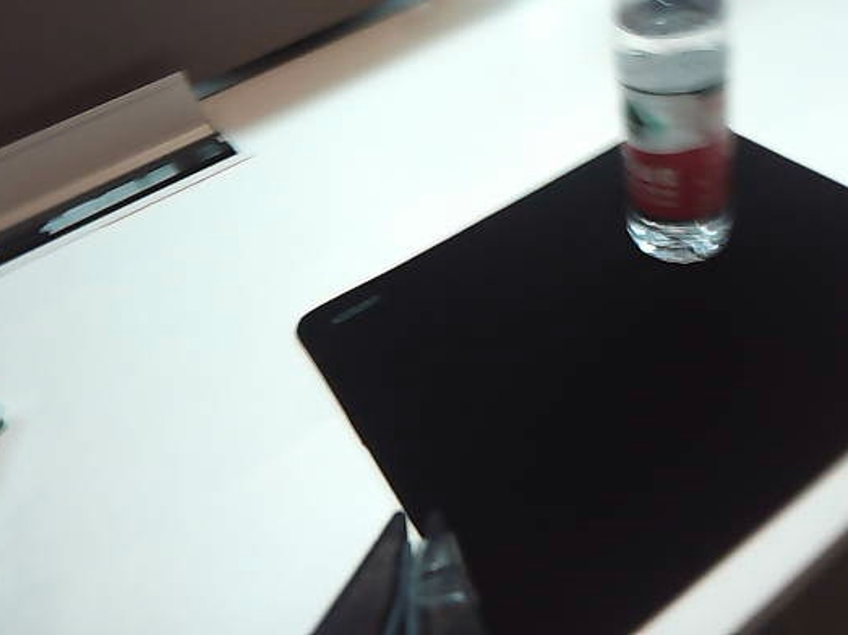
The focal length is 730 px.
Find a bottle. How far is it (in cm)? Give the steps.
Pixel: (672, 59)
Edges: (616, 66), (724, 60)
Size in the image = sqrt((724 - 616)^2 + (66 - 60)^2) = 108 px
Actual size ≈ 5.8 cm
Distance from the camera = focal length * actual size / size in the image = 730 * 5.8 / 108 = 39.2 cm
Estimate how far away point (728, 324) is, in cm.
43.5
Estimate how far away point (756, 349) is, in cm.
41.8
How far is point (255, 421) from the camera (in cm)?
44.5
